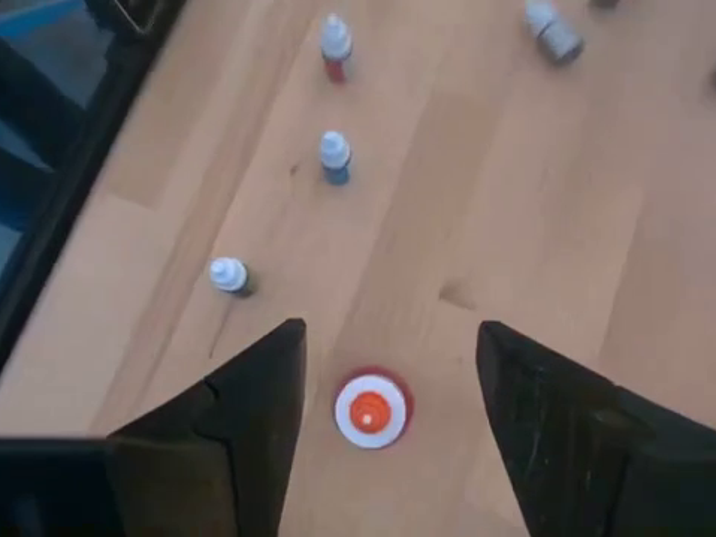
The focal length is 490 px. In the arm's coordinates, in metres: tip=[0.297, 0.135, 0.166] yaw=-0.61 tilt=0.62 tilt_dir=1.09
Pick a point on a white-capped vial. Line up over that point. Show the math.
White-capped vial: at (559, 39)
Going straight down, the gripper lands at: (388, 376)
Gap right in the picture ≈ 0.108 m
Gap up in the picture ≈ 0.200 m
Picture right, in the arm's axes = (cos(yaw), sin(yaw)) = (cos(-0.61), sin(-0.61)) = (0.820, -0.573)
Picture up, in the arm's axes = (-sin(yaw), cos(yaw)) = (0.573, 0.820)
Move = gap right × picture right + gap up × picture up = 0.108 × (0.820, -0.573) + 0.200 × (0.573, 0.820) = (0.203, 0.102) m
Target = tip + move = (0.297, 0.135) + (0.203, 0.102) = (0.500, 0.237) m
Length of the move = √(0.203² + 0.102²) = 0.227 m
Lined up before the move (within 0.02 m)? 0.227 ≥ 0.02, so no
